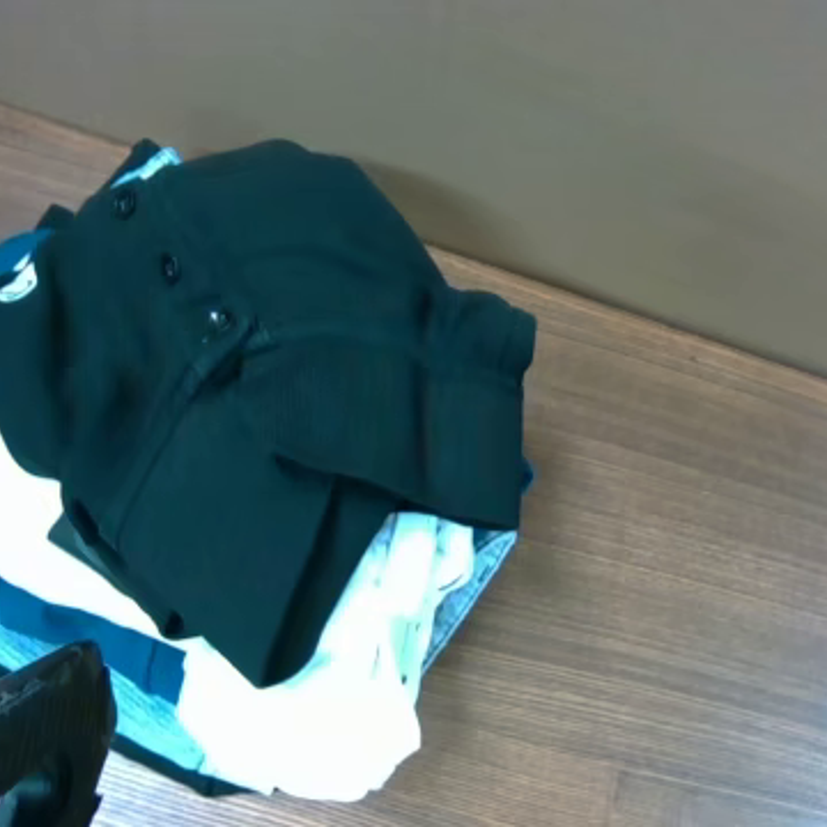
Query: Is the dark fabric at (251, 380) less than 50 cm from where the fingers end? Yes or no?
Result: Yes.
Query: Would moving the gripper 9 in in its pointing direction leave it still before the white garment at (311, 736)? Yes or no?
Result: No.
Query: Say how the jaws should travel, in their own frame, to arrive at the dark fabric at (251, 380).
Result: Left 8.0 cm, down 3.3 cm and forward 17.2 cm.
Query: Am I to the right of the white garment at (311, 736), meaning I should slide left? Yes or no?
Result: Yes.
